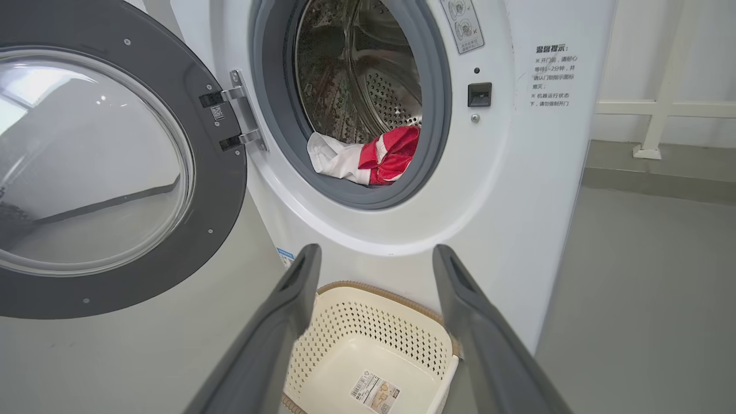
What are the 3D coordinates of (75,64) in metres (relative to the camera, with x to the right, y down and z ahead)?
(-0.360, -0.207, 0.327)

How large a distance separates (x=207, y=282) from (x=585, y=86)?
0.95 meters

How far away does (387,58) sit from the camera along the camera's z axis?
2.143 ft

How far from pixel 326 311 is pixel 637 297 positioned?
625 millimetres

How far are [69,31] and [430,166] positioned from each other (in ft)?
1.50

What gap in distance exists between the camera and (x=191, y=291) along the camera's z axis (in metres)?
0.83

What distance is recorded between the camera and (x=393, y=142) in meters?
0.43

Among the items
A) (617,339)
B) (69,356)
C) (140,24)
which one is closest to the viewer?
(140,24)

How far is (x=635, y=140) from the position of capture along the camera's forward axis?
915 mm

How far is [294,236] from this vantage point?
23.34 inches

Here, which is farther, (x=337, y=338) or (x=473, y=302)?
(x=337, y=338)

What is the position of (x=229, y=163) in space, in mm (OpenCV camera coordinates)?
(-234, -116, 478)

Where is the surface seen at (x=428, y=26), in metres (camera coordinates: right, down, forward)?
(0.057, -0.189, 0.255)

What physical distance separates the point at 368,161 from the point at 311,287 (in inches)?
15.58

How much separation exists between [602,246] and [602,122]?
55.4cm

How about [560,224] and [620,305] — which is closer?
[560,224]

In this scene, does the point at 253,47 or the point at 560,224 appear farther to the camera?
the point at 253,47

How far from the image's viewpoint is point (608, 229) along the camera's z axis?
718 mm

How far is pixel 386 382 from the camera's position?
503 millimetres

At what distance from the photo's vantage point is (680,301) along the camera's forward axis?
1.688ft

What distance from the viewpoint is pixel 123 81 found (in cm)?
35.9

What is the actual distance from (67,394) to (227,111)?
717mm

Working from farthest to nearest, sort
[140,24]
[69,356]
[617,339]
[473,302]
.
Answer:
[69,356] > [617,339] > [140,24] > [473,302]
